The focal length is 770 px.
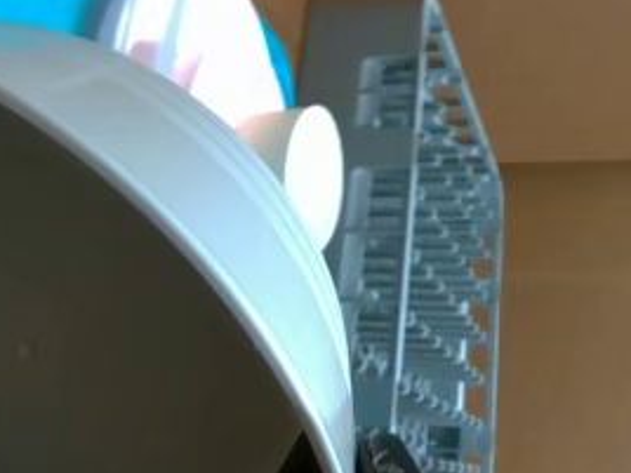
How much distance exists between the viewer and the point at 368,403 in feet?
1.767

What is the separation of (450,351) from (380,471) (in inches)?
30.30

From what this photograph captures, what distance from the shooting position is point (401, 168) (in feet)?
1.916

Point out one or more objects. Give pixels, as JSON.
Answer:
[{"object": "bowl", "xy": [67, 238]}]

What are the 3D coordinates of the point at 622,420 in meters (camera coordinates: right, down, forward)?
(0.458, 0.273, 1.132)

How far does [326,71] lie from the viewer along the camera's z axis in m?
0.625

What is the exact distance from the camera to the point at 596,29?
83.2cm

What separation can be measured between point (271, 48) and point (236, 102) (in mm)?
67

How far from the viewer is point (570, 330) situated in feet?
3.912

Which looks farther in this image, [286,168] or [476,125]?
[476,125]

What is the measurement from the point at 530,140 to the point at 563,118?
0.303 feet

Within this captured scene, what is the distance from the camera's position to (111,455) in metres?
0.142

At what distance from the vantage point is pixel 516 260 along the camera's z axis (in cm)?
125.0

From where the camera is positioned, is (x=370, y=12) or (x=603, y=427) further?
(x=603, y=427)

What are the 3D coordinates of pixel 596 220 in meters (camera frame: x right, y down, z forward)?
(0.456, -0.027, 1.218)

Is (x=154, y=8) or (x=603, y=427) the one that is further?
(x=603, y=427)

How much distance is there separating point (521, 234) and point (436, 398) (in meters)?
0.529

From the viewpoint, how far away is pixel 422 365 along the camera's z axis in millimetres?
773
